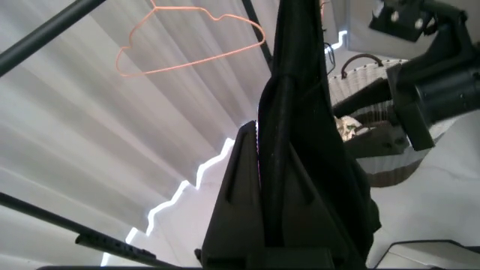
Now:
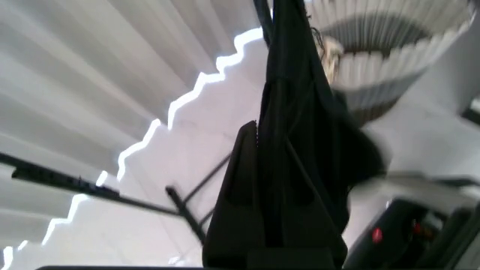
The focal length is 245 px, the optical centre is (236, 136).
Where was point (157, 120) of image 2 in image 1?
[186, 181]
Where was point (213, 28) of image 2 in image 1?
[239, 99]
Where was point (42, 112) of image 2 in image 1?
[91, 176]
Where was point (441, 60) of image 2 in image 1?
[457, 123]
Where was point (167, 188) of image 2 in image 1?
[196, 251]
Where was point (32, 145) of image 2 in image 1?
[78, 206]
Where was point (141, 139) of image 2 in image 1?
[170, 198]
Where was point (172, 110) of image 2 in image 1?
[200, 171]
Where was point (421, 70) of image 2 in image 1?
[437, 137]
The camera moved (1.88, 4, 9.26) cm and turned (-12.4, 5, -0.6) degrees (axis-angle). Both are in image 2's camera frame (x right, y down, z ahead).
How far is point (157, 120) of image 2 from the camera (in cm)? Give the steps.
Same point in image 1: (186, 181)
Lens distortion: small
Corrected for the turn = (186, 181) rotated by (12.4, -5, 0.6) degrees = (164, 127)
Disparity in x = 164 - 157 = 7 px, too small to triangulate
Depth by eye ≈ 140.1 cm
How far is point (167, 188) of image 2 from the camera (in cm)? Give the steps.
Same point in image 1: (196, 251)
Lens distortion: small
Corrected for the turn = (196, 251) rotated by (12.4, -5, 0.6) degrees = (176, 192)
Disparity in x = 176 - 167 = 9 px, too small to triangulate
Depth by eye ≈ 120.1 cm
